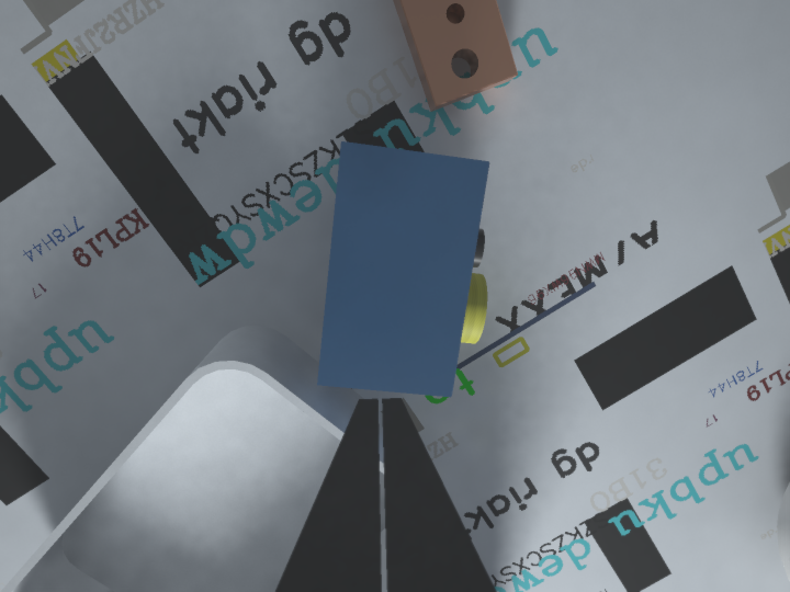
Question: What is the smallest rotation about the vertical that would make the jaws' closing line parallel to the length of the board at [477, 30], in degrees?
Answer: 70

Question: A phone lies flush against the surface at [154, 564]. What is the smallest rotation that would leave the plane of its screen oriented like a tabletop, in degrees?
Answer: 0

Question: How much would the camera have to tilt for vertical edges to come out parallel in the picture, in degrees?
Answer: 77

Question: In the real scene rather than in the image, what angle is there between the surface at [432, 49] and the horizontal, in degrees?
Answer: 0

